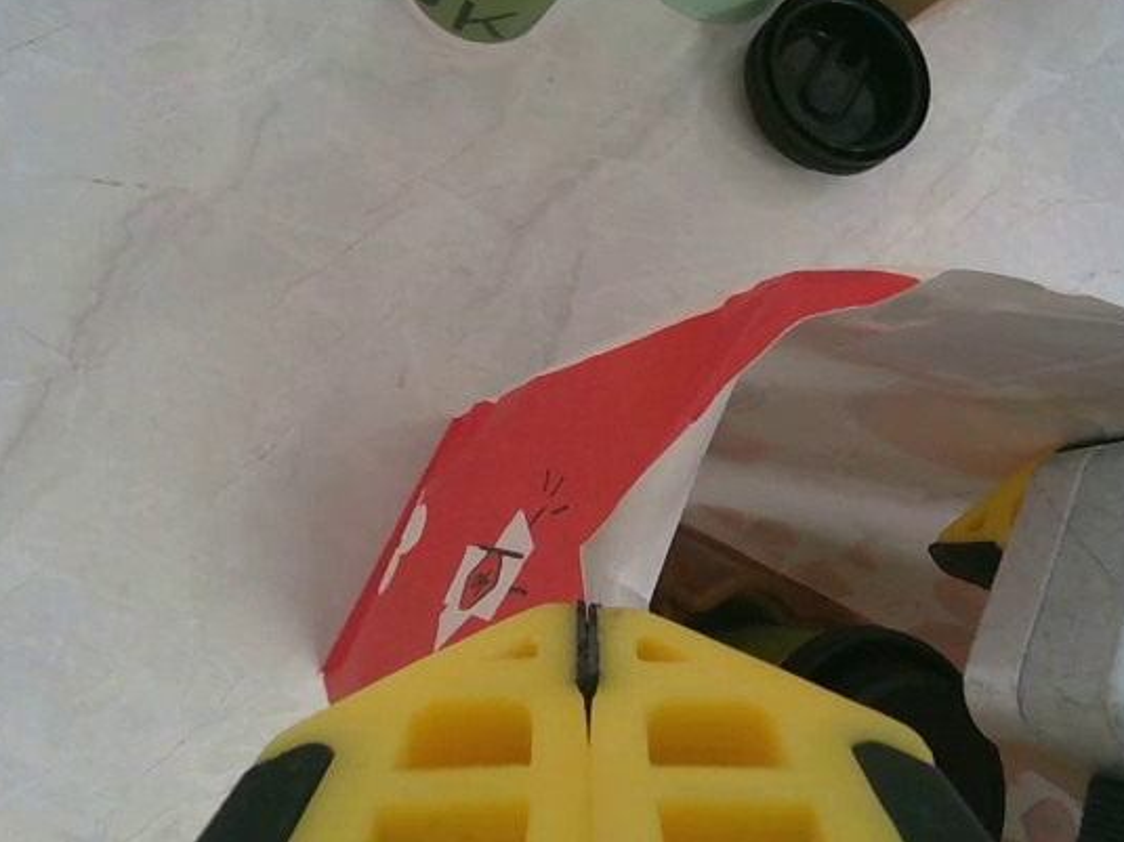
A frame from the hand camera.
**Question:** Does the black lid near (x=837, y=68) come in wider than 15 cm?
(A) Yes
(B) No
**Answer:** B

**Question:** Camera stays still; the black lid moves. Right or left to be horizontally centred?
(A) right
(B) left
**Answer:** B

